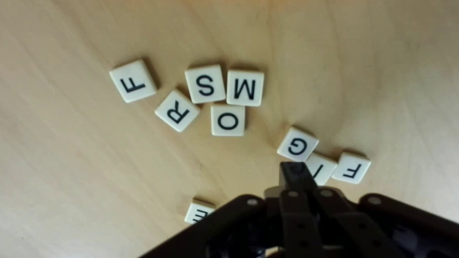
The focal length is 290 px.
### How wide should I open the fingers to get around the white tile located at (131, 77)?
Around 0.019 metres, I'd say.

